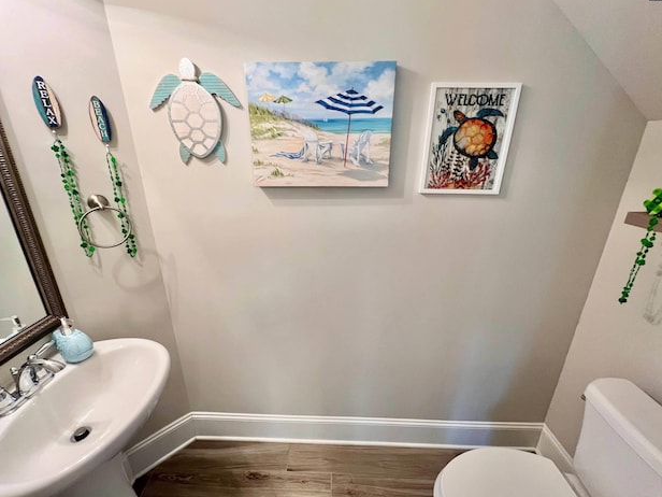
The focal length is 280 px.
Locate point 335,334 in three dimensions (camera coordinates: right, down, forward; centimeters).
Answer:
(2, 41, 137)

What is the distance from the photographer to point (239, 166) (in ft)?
3.69

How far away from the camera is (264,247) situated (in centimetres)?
123

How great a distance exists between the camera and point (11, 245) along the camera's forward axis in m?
0.87

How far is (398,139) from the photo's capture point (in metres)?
1.08

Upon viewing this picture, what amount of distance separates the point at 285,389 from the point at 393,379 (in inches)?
22.3

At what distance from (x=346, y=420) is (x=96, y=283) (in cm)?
135

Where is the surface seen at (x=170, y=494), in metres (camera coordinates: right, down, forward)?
(-0.76, 1.16, 1.33)

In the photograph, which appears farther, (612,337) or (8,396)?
(612,337)

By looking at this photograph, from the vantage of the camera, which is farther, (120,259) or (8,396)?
(120,259)

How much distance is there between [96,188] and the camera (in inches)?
40.9

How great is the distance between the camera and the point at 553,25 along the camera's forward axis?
95cm

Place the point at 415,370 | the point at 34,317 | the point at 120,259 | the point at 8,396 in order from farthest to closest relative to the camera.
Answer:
the point at 415,370 → the point at 120,259 → the point at 34,317 → the point at 8,396

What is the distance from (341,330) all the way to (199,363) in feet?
2.48

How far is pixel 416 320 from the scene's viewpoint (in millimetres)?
1331

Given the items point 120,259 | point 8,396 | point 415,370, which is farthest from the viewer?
point 415,370

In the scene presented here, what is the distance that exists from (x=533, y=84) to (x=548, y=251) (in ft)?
2.13

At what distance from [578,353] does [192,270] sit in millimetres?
1794

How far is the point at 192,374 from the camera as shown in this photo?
4.81 ft

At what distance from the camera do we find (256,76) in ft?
3.28

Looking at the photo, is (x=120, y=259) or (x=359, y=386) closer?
(x=120, y=259)

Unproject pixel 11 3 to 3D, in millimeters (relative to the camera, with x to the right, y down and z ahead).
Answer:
(-929, -710, 802)

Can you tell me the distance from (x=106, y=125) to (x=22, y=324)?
0.73m
